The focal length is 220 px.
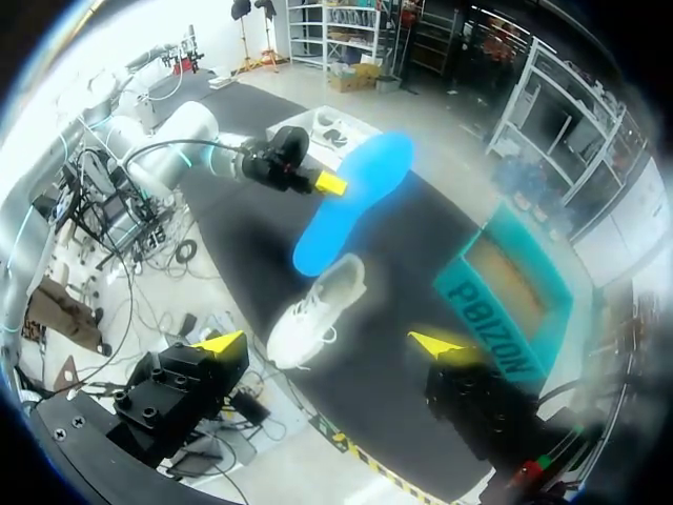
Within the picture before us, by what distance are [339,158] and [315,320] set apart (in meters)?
0.57

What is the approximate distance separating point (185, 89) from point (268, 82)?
221.7 centimetres

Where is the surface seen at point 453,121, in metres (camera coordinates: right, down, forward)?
(1.766, -1.898, 2.376)

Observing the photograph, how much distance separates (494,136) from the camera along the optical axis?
1.84 meters

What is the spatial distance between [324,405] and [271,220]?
50.2 centimetres

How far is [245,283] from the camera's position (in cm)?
53.3

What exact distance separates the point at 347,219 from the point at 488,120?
4122mm

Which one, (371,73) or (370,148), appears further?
(371,73)

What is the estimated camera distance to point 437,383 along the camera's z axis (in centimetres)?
6.7

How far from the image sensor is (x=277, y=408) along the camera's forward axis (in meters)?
0.92

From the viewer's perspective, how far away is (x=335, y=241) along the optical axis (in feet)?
1.02

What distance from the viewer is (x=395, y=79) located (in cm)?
259.3

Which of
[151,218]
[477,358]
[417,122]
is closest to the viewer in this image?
[477,358]

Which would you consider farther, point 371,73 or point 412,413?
point 371,73

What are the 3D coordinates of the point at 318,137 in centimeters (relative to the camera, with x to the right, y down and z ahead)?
(-4.3, -43.7, 74.4)

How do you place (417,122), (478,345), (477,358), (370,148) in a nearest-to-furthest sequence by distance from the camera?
(477,358) < (370,148) < (478,345) < (417,122)

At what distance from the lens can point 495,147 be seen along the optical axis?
1.98m

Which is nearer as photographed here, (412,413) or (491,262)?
(412,413)

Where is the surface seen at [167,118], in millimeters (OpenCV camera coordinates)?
(-1170, -987, 1052)

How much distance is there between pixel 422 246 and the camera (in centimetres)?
58.1

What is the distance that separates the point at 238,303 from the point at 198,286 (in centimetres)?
103.7

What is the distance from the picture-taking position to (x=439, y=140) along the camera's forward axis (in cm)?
211.0

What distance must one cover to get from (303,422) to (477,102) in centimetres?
509.1
